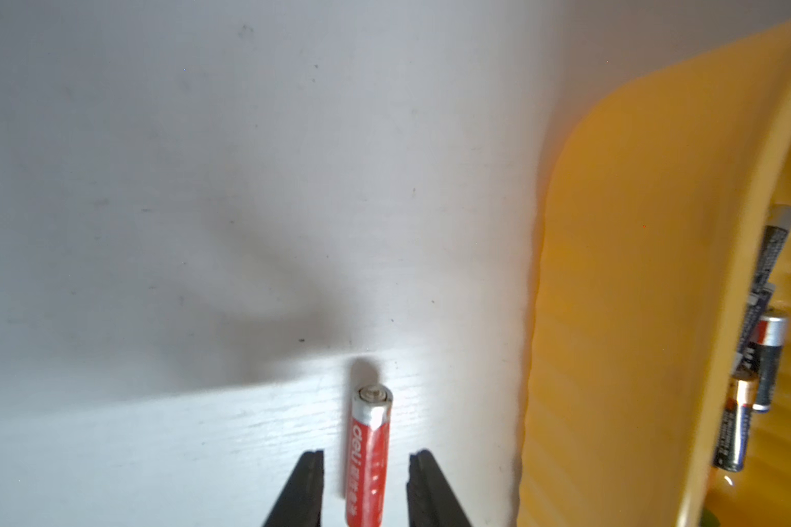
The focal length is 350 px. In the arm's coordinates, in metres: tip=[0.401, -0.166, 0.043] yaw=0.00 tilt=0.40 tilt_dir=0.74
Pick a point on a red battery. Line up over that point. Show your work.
Red battery: at (367, 463)
Where the gripper would land: (353, 425)
Error right in the picture ≈ 0.004 m
Error up in the picture ≈ -0.013 m
Picture right, in the arm's axes = (cos(yaw), sin(yaw)) = (cos(0.00), sin(0.00)) = (1.000, 0.000)
Picture up, in the arm's axes = (-sin(yaw), cos(yaw)) = (0.000, 1.000)
Move = error right × picture right + error up × picture up = 0.004 × (1.000, 0.000) + (-0.013) × (0.000, 1.000) = (0.004, -0.013) m
Goal = tip + move = (0.401, -0.166) + (0.004, -0.013) = (0.405, -0.179) m
Distance to move = √(0.004² + (-0.013)²) = 0.014 m
Lined up before the move (within 0.02 m)? 0.014 < 0.02, so yes
